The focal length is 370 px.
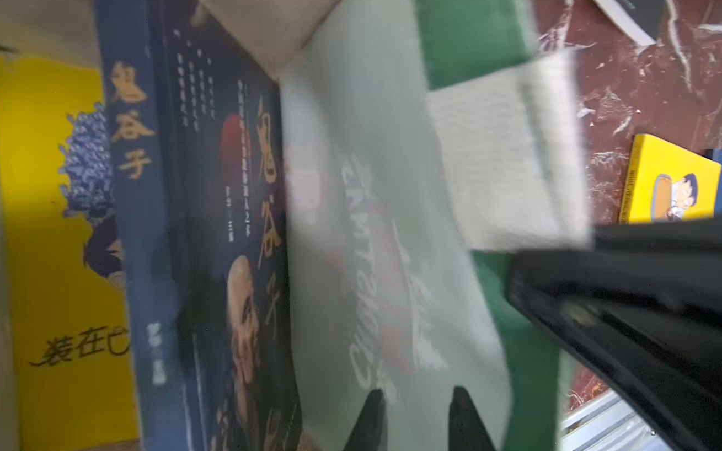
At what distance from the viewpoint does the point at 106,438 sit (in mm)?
256

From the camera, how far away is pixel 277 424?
20.9cm

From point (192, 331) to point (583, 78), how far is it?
392mm

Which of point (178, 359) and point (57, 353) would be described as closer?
point (178, 359)

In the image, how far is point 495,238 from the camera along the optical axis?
0.086m

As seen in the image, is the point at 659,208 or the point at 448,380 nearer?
the point at 448,380

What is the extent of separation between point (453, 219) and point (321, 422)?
0.192 m

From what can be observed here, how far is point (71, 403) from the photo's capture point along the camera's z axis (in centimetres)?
25.0

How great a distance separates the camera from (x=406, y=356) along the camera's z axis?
0.538ft

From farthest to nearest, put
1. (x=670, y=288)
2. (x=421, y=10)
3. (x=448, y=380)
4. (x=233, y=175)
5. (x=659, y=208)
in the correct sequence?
(x=659, y=208)
(x=233, y=175)
(x=448, y=380)
(x=421, y=10)
(x=670, y=288)

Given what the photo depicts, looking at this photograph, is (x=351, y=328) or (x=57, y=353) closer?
(x=351, y=328)

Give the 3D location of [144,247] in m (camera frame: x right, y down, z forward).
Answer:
(-0.057, 0.005, 0.111)

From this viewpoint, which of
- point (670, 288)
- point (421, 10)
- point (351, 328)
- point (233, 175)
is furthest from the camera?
point (351, 328)

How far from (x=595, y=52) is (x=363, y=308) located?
1.148 ft

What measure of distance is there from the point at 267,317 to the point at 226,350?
0.058m

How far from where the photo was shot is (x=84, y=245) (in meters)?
0.239

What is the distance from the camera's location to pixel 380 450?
0.081 metres

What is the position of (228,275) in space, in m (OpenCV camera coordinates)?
(-0.049, 0.017, 0.153)

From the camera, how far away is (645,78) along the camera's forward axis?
1.204 feet

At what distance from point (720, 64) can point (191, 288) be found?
62.1 centimetres

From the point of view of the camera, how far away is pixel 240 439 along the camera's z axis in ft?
0.501

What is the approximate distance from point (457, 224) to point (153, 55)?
9.3 cm

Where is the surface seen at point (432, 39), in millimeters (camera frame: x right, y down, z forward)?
(16, -39, 80)
